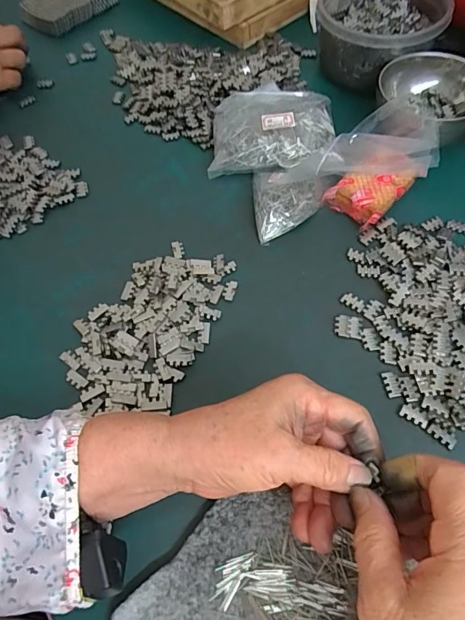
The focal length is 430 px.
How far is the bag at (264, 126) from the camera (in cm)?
46.7
